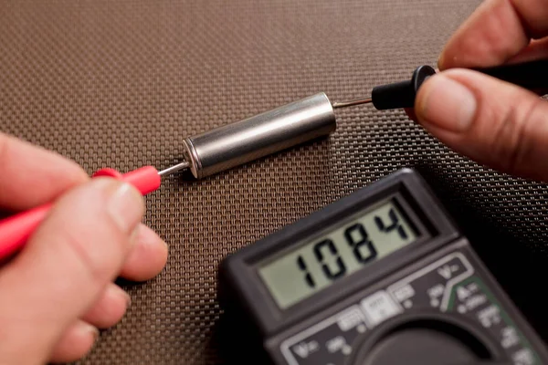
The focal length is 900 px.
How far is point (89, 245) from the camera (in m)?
0.228
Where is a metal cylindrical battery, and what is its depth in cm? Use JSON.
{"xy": [258, 135], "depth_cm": 29.9}
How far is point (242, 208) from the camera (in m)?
0.298
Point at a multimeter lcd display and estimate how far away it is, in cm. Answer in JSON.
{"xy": [337, 253], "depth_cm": 25.7}
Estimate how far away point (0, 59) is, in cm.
32.8
